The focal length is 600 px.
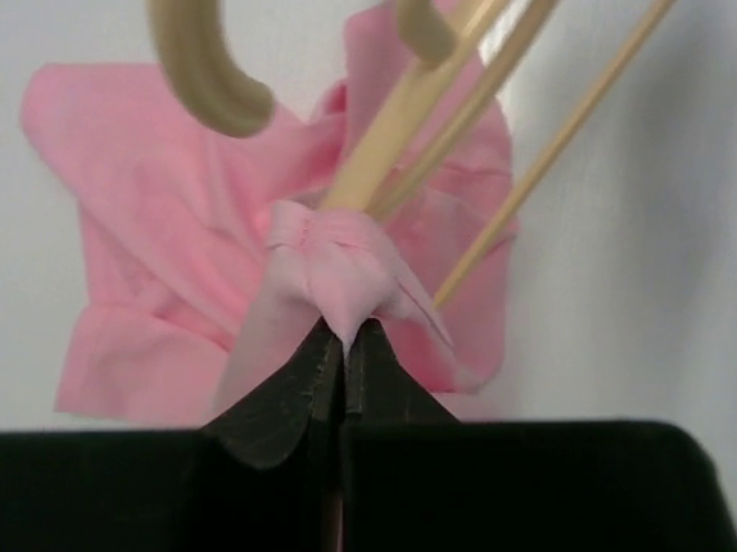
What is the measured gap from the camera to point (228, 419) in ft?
0.278

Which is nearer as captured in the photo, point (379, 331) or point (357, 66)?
point (379, 331)

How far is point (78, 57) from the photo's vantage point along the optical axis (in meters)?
0.419

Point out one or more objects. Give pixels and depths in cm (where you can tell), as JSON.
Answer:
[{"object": "t-shirt", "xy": [158, 240], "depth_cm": 38.4}, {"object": "hanger", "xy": [405, 132]}]

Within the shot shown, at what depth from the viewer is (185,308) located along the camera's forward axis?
39.3 cm

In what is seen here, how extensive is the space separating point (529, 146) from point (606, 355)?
0.464ft

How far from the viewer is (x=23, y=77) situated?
0.427 metres

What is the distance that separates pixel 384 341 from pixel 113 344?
0.320m

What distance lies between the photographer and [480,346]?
37.9 centimetres

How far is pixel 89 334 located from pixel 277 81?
0.675ft

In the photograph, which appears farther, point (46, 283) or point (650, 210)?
point (46, 283)

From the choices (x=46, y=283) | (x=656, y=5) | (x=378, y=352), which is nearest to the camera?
(x=378, y=352)

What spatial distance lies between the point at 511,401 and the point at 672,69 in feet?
0.757

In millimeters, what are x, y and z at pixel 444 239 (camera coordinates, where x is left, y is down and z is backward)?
(-45, -22, -354)

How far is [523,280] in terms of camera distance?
0.382 metres

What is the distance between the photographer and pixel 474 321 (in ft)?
1.228

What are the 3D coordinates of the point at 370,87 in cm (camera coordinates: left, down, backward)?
(-0.2, -11.4, -36.0)

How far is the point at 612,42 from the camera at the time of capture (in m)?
0.363
